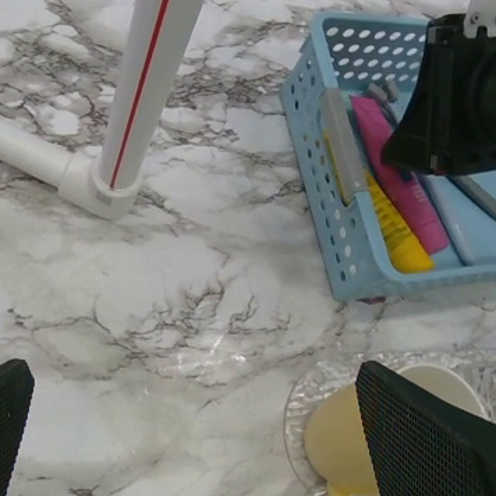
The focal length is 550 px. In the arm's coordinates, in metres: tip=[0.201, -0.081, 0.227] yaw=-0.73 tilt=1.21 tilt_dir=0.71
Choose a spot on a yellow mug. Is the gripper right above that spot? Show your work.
Yellow mug: at (335, 443)
Spot straight below the gripper: (98, 436)
Error right in the picture ≈ 0.134 m
Error up in the picture ≈ -0.006 m
Picture right, in the arm's axes = (cos(yaw), sin(yaw)) = (cos(-0.73), sin(-0.73)) = (0.745, -0.667)
Picture up, in the arm's axes = (-sin(yaw), cos(yaw)) = (0.667, 0.745)
Move = error right × picture right + error up × picture up = 0.134 × (0.745, -0.667) + (-0.006) × (0.667, 0.745) = (0.096, -0.094) m
New position = tip + move = (0.201, -0.081) + (0.096, -0.094) = (0.297, -0.175) m
Distance to move = √(0.096² + (-0.094)²) = 0.134 m
Lined up (within 0.02 m)? 0.134 ≥ 0.02, so no
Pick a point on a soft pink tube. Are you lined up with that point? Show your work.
Soft pink tube: at (403, 190)
Spot straight below the gripper: (98, 436)
Error right in the picture ≈ 0.230 m
Error up in the picture ≈ 0.200 m
Picture right, in the arm's axes = (cos(yaw), sin(yaw)) = (cos(-0.73), sin(-0.73)) = (0.745, -0.667)
Picture up, in the arm's axes = (-sin(yaw), cos(yaw)) = (0.667, 0.745)
Move = error right × picture right + error up × picture up = 0.230 × (0.745, -0.667) + 0.200 × (0.667, 0.745) = (0.305, -0.004) m
New position = tip + move = (0.201, -0.081) + (0.305, -0.004) = (0.506, -0.085) m
Distance to move = √(0.305² + (-0.004)²) = 0.305 m
Lined up (within 0.02 m)? 0.305 ≥ 0.02, so no
